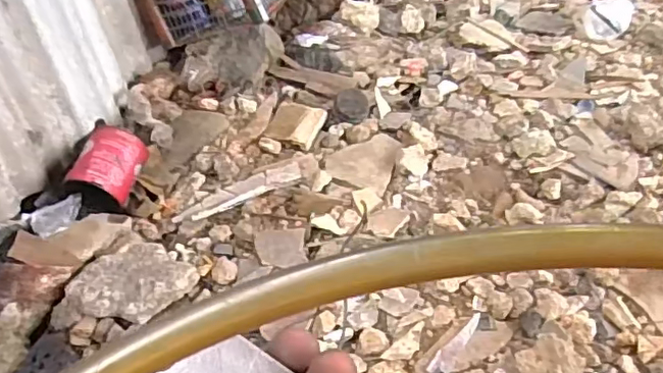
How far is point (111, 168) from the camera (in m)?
0.990
